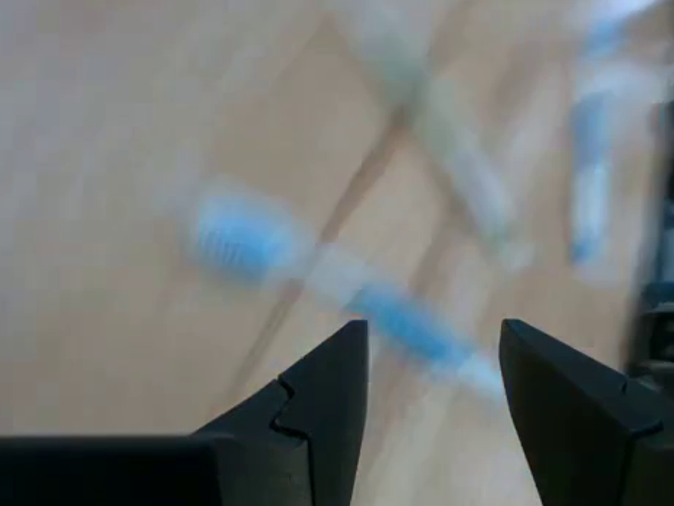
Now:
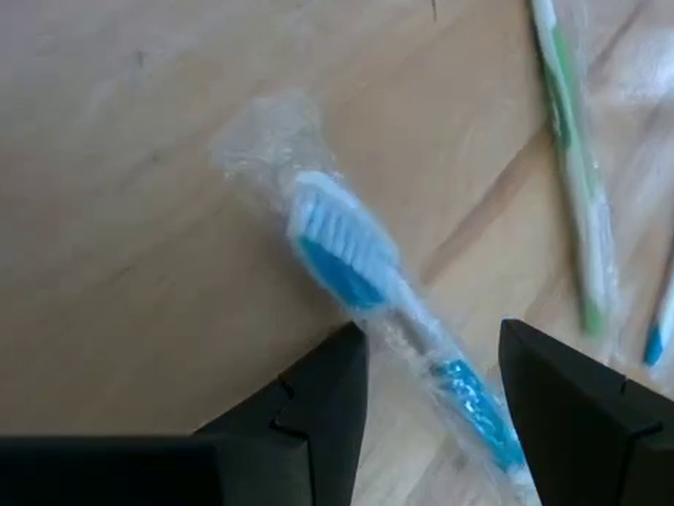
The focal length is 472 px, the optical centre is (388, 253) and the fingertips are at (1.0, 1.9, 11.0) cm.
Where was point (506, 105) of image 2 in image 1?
[351, 105]
